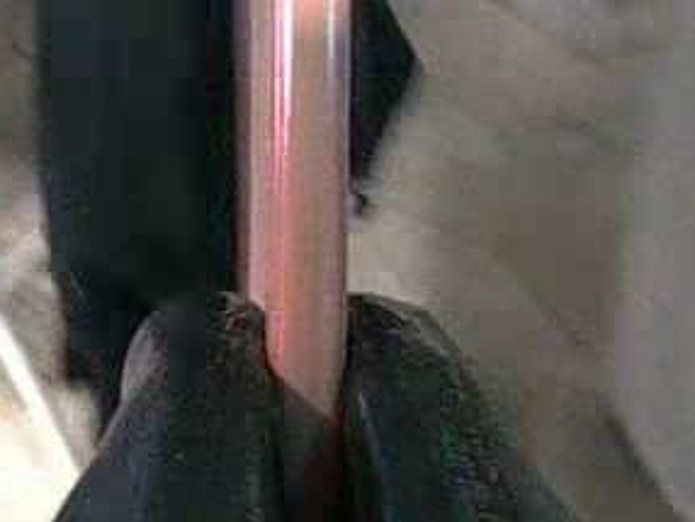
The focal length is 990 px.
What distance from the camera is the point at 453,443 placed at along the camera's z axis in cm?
6.8

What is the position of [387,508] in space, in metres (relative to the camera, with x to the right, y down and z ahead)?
(0.002, 0.016, 0.064)

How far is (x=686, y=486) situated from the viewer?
0.96 m

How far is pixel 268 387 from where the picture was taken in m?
0.07

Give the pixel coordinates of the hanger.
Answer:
[292, 6]

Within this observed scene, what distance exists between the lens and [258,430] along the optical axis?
0.07 meters

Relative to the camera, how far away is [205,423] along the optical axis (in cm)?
6.6

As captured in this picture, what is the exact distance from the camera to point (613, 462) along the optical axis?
3.311 feet

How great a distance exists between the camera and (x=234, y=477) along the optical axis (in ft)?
0.21

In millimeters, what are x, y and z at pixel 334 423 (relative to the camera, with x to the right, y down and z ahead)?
(-1, 13, 76)

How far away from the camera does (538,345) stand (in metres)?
1.09

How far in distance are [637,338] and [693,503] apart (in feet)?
0.53
